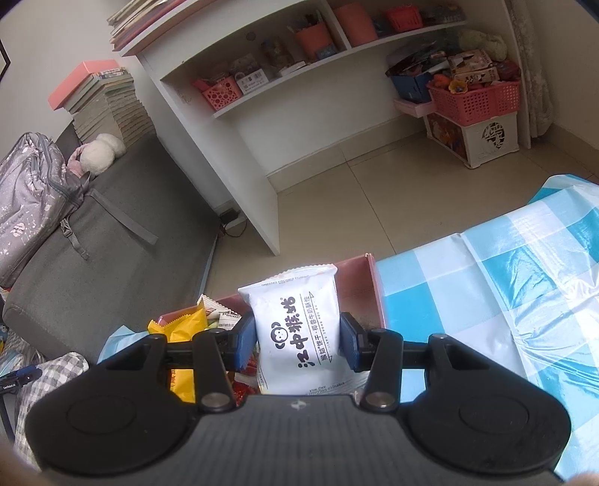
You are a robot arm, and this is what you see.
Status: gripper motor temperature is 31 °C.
**Question:** depth from camera for the grey sofa at <94, 232>
A rough figure will do.
**Answer:** 21 inches

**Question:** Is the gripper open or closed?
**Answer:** The gripper is partly open, with its jaws on either side of an object.

**Question:** how about the white biscuit packet at <300, 329>, is it farther than 3.4 inches from the camera
**Answer:** yes

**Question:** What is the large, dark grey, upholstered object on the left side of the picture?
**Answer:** A sofa

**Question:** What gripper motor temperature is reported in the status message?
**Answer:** The reported gripper motor temperature is 31 °C.

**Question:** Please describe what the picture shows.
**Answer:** The picture shows a gripper with a white packet between its jaws above a pink box of packaged items, with a blue-and-white checked cloth, a grey sofa and cluttered white shelving in a tiled room.

